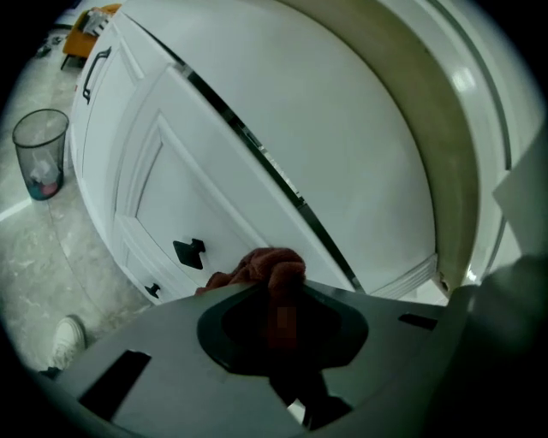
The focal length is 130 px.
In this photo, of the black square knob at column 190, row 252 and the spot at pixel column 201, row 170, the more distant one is the black square knob at column 190, row 252.
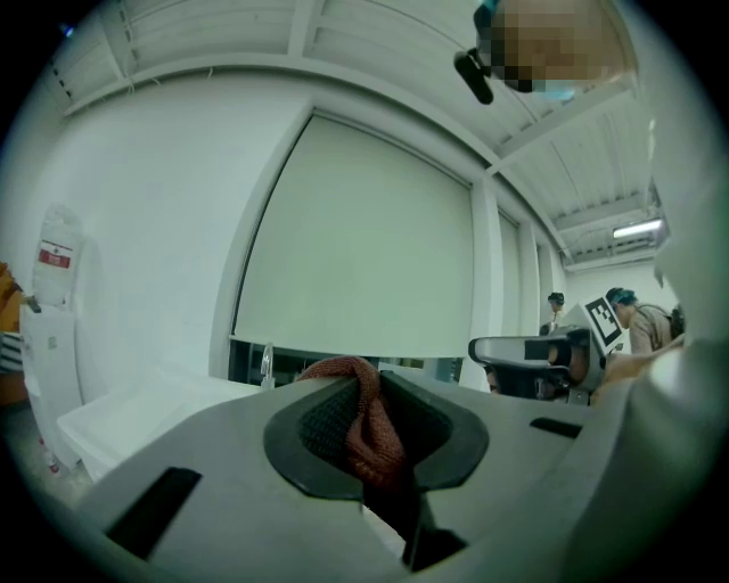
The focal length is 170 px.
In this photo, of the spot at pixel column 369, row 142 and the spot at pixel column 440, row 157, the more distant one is the spot at pixel column 440, row 157.
